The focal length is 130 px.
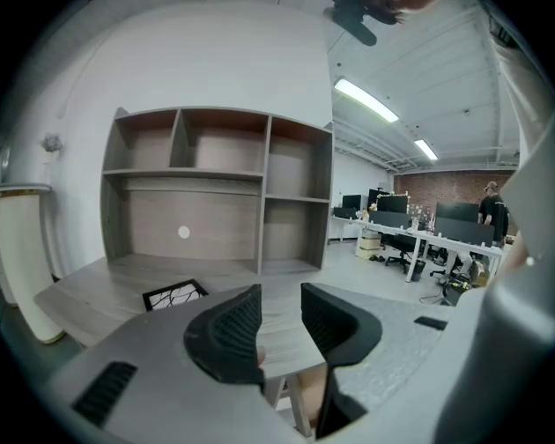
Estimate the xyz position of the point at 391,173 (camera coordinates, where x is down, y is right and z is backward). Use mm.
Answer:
(-1833, 4358, -3986)

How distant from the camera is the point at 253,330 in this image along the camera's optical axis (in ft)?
0.27

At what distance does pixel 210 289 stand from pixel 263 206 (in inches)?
11.59

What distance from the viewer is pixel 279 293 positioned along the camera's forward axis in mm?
348

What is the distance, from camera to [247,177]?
1.429ft

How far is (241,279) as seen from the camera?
15.91 inches

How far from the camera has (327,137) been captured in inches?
18.91

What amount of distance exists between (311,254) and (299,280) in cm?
19.8

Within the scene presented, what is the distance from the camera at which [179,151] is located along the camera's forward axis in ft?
1.21

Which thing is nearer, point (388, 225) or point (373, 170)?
point (388, 225)

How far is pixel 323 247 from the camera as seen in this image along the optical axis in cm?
51.7

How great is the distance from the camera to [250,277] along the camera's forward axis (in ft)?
1.40

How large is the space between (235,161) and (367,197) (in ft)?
14.47

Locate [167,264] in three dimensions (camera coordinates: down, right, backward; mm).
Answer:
(164, -417, -413)

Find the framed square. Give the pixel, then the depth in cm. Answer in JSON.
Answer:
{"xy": [175, 295], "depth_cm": 26.2}

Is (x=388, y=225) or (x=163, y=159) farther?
(x=388, y=225)

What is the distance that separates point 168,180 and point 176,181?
3.5 centimetres

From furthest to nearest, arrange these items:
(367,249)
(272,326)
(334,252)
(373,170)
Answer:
(373,170) → (334,252) → (367,249) → (272,326)
